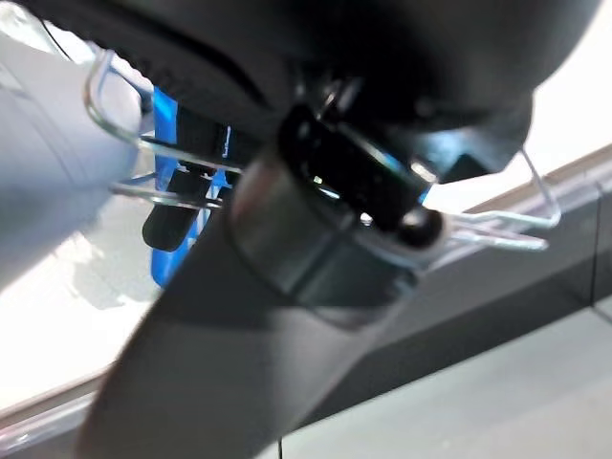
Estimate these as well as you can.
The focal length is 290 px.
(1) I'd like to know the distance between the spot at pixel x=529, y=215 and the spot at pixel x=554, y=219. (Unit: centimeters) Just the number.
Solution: 4.9
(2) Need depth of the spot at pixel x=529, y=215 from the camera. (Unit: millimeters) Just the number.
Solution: 504
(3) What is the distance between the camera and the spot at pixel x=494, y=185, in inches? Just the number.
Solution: 22.8
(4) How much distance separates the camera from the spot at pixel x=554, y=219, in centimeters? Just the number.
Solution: 50.7
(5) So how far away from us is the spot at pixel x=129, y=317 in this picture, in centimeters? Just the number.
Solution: 60.1
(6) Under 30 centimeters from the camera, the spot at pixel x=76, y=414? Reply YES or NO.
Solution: NO
